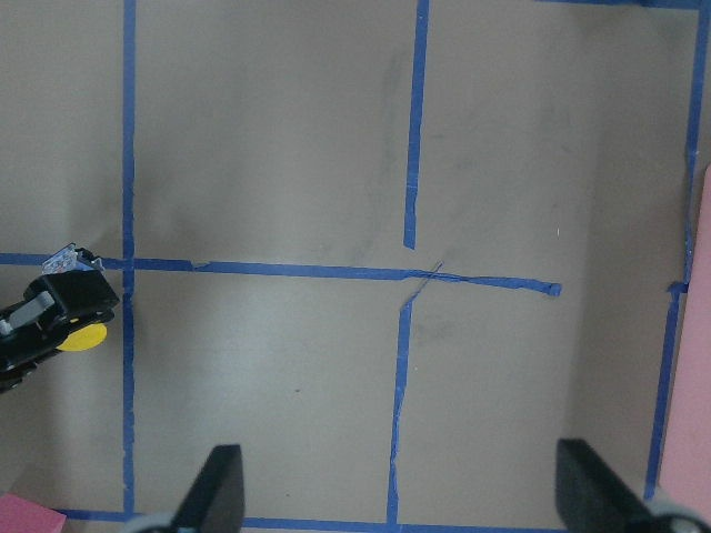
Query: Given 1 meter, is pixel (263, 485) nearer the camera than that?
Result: Yes
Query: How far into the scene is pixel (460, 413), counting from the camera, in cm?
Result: Approximately 46.7 centimeters.
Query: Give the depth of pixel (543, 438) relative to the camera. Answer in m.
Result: Pixel (543, 438) sits about 0.470 meters away.
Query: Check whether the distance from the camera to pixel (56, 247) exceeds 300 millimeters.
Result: Yes
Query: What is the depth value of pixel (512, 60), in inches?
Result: Its depth is about 16.9 inches.
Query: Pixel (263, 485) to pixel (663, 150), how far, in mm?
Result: Around 461 millimeters.
